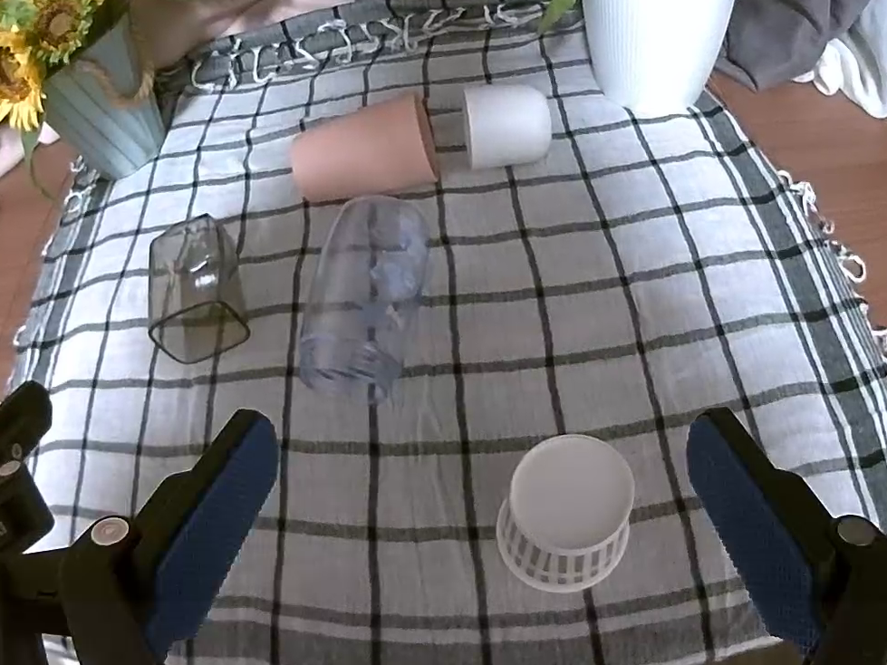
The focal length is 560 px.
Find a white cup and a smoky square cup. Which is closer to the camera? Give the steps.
White cup: at (506, 128), depth ≈ 42.1 cm
Smoky square cup: at (197, 286), depth ≈ 34.8 cm
Compare the depths: 34.8 < 42.1
Closer to the camera: smoky square cup
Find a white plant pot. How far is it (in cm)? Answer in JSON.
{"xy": [660, 37], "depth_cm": 41.8}
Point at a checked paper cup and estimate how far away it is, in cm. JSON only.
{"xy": [569, 513], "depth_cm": 21.1}
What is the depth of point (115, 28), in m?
0.415
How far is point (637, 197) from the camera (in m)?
0.428
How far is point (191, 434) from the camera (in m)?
0.340
